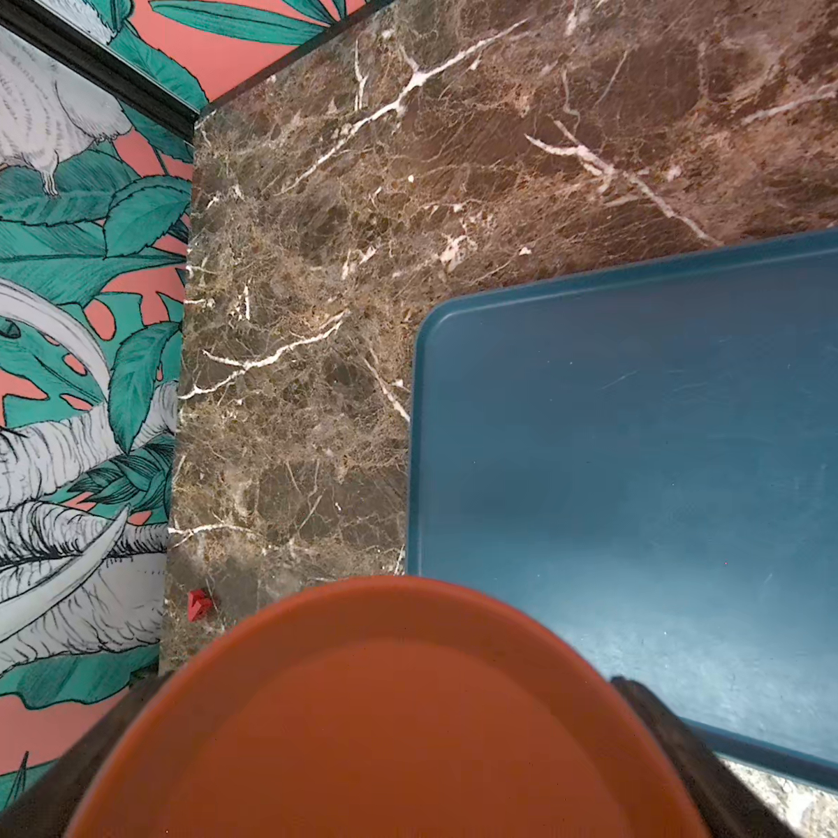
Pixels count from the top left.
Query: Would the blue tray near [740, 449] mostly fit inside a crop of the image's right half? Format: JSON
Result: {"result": "yes"}
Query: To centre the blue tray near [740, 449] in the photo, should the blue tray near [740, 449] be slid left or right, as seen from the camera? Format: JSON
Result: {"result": "left"}
